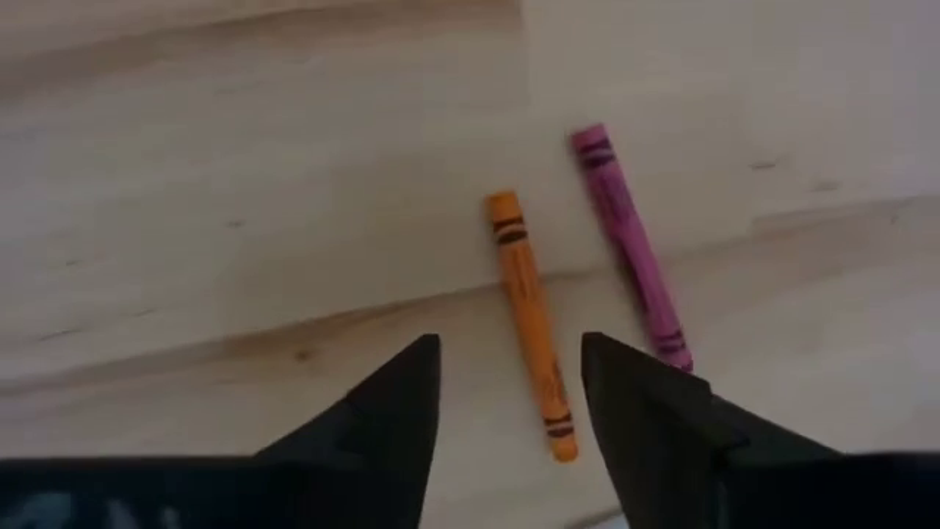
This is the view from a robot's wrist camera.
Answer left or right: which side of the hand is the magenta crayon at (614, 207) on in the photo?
Right.
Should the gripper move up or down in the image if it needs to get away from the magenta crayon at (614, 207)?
Down.
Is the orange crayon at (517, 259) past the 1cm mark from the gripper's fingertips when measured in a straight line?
Yep.
